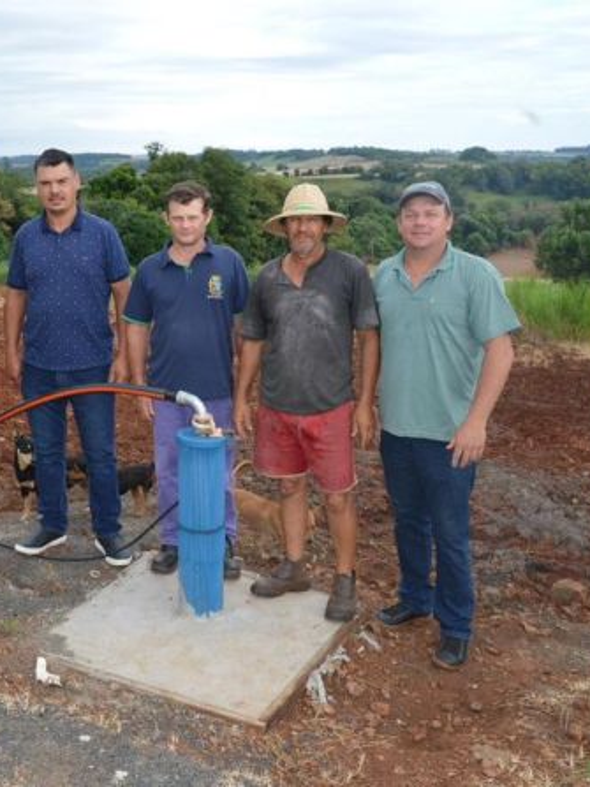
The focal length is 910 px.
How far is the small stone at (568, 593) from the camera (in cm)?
512.1
